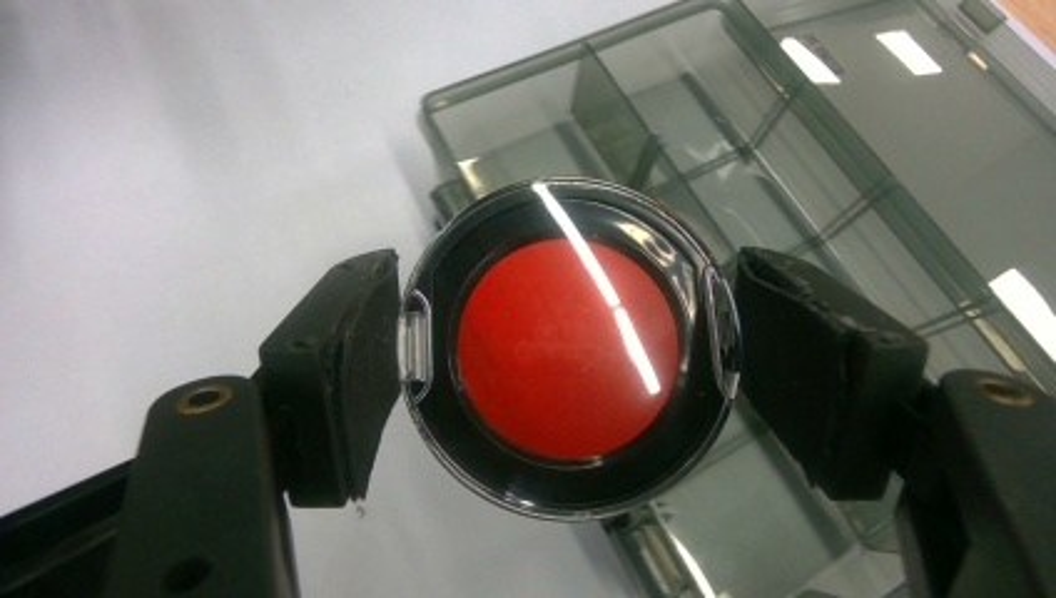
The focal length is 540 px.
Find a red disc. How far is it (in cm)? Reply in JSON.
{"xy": [566, 325], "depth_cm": 8.6}
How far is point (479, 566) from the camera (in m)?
0.17
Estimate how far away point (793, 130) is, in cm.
20.9
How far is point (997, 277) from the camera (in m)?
0.21
